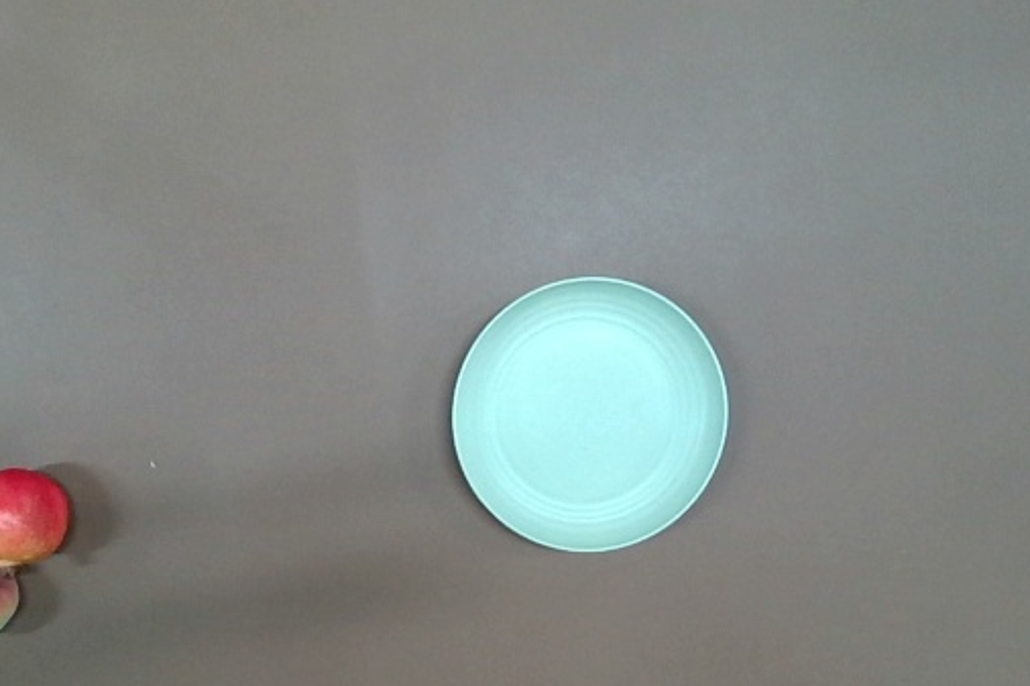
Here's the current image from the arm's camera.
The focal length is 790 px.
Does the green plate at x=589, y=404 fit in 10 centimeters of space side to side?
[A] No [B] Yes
A
